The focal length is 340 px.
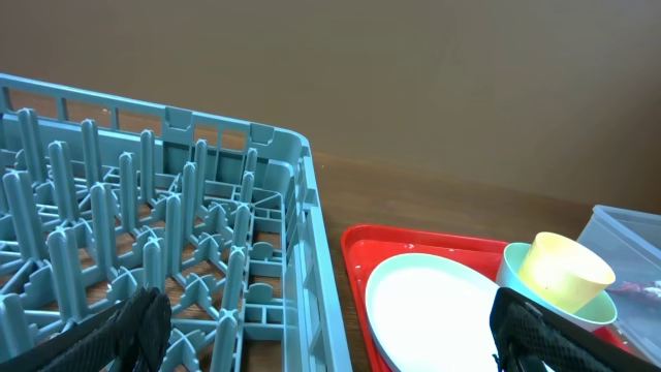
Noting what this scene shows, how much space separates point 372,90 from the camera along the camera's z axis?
0.584 metres

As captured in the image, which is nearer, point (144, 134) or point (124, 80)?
point (144, 134)

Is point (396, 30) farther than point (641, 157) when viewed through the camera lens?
No

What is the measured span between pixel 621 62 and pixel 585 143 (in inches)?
6.26

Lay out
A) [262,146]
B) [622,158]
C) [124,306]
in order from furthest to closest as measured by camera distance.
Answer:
[622,158]
[262,146]
[124,306]

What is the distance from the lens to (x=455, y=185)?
2.181ft

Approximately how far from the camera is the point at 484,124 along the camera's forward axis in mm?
642

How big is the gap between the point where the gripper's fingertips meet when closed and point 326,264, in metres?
0.124

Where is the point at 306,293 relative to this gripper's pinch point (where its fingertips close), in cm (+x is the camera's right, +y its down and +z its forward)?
(-1.6, 3.9, 13.2)

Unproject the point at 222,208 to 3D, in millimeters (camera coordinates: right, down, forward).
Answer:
(-114, 22, 352)

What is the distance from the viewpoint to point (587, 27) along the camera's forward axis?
569 mm

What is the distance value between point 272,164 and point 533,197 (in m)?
0.592

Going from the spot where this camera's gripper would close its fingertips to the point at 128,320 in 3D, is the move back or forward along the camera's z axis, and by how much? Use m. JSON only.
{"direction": "back", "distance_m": 0.018}

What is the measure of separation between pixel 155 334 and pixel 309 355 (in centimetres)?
11.9

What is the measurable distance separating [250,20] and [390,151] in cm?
33.3

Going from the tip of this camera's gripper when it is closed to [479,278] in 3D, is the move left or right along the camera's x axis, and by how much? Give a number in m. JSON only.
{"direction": "right", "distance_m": 0.171}

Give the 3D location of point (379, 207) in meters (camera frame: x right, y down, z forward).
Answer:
(0.074, 0.031, 0.513)

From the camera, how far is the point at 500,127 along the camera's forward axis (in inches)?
25.57

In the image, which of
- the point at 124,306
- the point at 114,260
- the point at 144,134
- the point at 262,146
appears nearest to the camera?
the point at 124,306

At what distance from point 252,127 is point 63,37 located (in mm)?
353

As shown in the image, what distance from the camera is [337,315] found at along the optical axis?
185 mm

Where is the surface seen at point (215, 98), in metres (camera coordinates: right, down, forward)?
(-0.195, -0.148, 0.562)

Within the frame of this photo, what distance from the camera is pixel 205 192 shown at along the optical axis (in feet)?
1.350

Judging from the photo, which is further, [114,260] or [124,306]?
[114,260]

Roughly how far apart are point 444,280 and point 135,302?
0.359 m

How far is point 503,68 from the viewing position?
59.0 cm

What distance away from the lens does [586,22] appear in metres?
0.564
